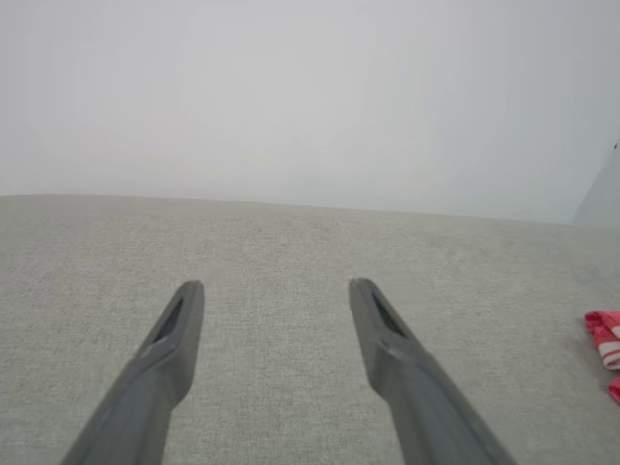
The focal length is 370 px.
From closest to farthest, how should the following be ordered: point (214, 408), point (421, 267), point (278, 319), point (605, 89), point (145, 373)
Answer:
point (145, 373), point (214, 408), point (278, 319), point (421, 267), point (605, 89)

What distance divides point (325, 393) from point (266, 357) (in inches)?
1.74

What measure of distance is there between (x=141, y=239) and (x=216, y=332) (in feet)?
0.483

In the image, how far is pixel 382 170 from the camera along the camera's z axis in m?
0.640

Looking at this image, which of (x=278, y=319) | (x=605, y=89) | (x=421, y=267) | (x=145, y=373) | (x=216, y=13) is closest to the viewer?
(x=145, y=373)

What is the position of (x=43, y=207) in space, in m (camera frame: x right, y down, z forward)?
(-0.297, -0.028, 0.384)

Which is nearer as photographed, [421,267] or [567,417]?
[567,417]

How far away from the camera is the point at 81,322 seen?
0.797ft

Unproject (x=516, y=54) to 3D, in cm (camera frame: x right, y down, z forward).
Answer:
(31.3, -27.2, 58.3)

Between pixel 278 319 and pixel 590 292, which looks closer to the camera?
pixel 278 319

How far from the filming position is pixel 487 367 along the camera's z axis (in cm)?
25.9

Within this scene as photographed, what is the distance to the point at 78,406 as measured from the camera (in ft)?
0.633

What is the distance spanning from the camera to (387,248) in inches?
15.00

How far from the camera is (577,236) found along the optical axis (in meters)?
0.491

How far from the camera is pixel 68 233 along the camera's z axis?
1.114 feet

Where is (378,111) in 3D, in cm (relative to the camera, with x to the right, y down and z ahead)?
(10.5, -19.0, 58.8)

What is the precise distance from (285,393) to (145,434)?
169mm

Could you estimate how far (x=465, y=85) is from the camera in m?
0.593

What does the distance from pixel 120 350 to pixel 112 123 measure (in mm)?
411

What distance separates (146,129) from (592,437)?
0.584 meters

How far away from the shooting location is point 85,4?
432 mm

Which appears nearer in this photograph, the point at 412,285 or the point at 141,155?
the point at 412,285

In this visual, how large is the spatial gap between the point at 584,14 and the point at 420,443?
28.97 inches
